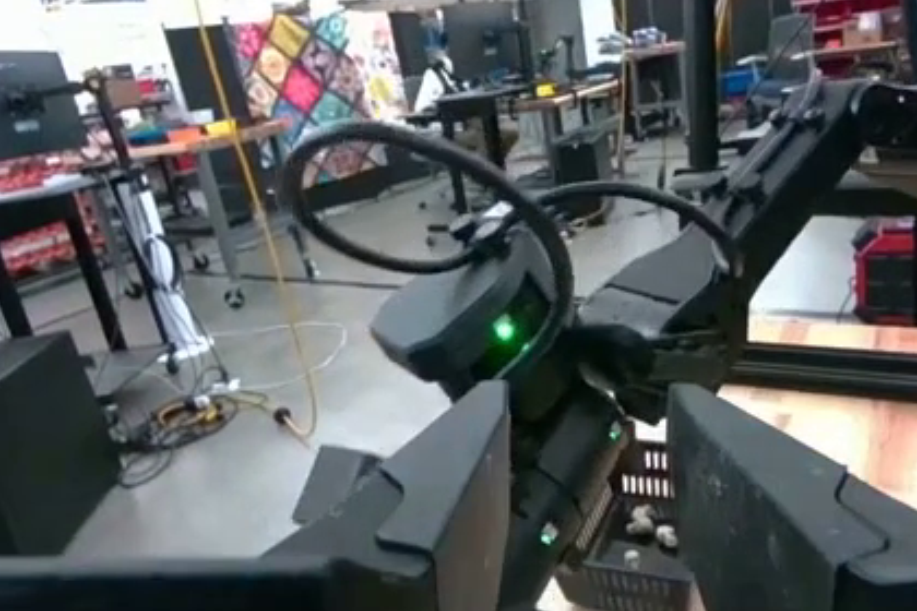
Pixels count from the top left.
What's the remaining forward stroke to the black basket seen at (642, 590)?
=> approximately 26.8 cm
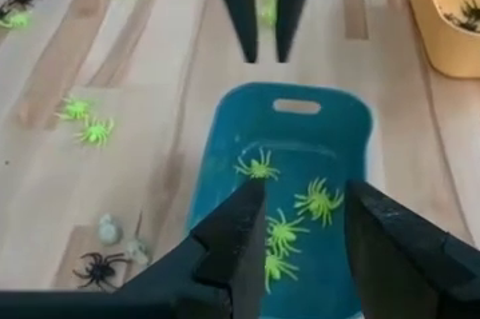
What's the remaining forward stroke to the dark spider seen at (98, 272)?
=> approximately 13.1 cm
